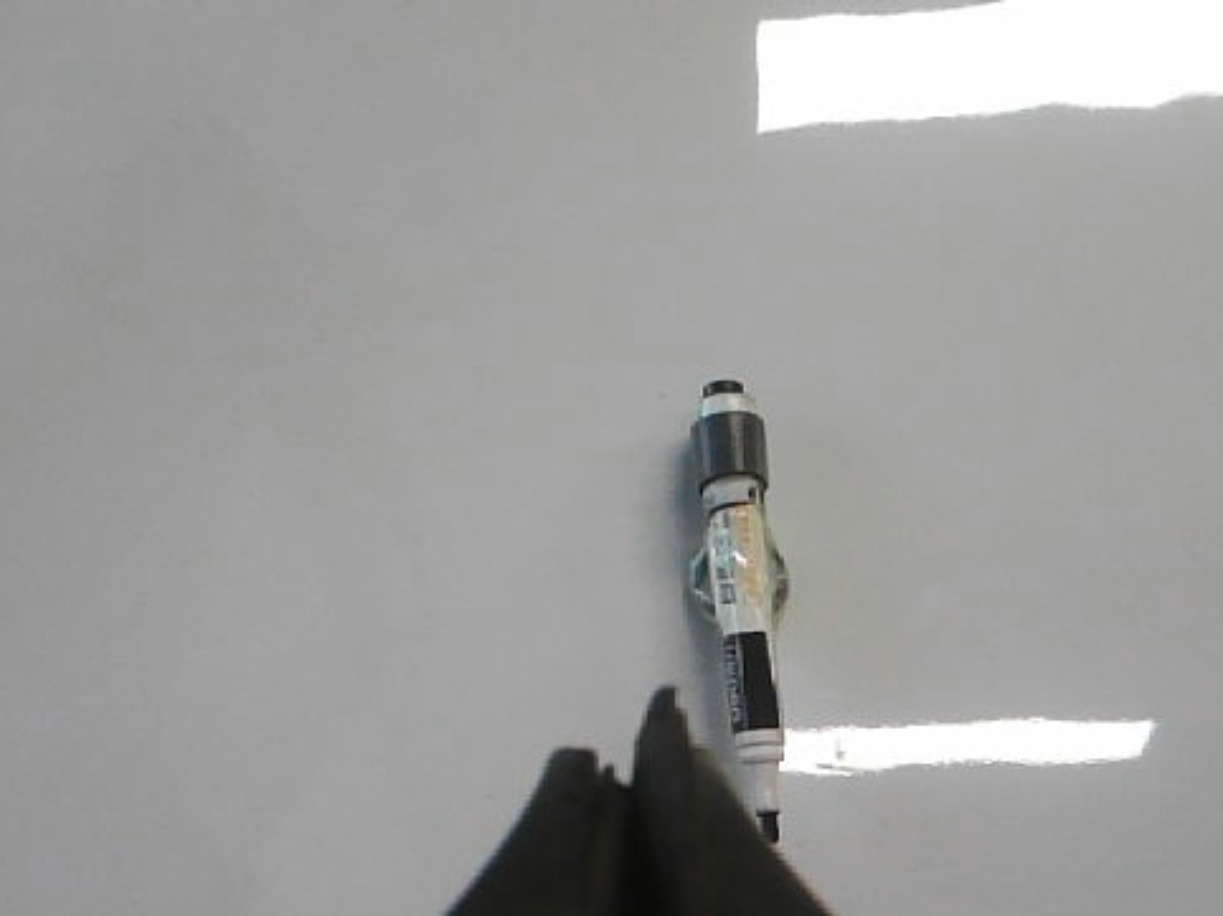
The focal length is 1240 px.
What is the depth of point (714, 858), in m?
0.097
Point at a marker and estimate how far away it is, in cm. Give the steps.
Pixel: (739, 572)
Endpoints: (739, 384), (739, 762)
Size in the image = 762 − 384 = 378 px
True size ≈ 11.4 cm
Depth = focal length × true size / size in the image = 1240 × 11.4 / 378 = 37.4 cm
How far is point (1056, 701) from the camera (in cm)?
37.7
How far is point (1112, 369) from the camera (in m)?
0.403
